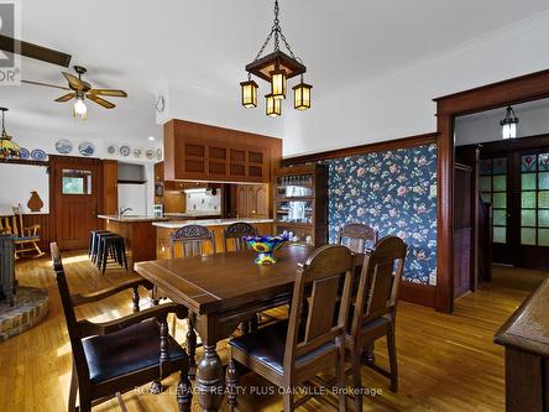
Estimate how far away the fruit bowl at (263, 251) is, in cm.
207.4
